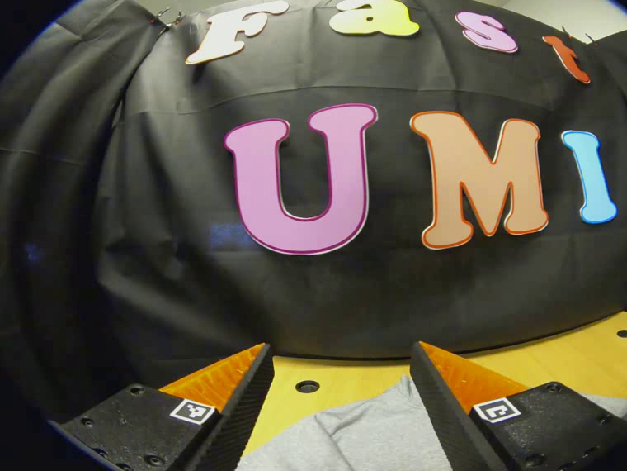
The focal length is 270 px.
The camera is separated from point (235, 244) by 566 mm.
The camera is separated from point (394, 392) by 430 mm.
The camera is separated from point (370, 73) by 497 mm.
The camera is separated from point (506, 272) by 464 mm.
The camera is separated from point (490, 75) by 441 mm.
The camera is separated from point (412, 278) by 538 mm.
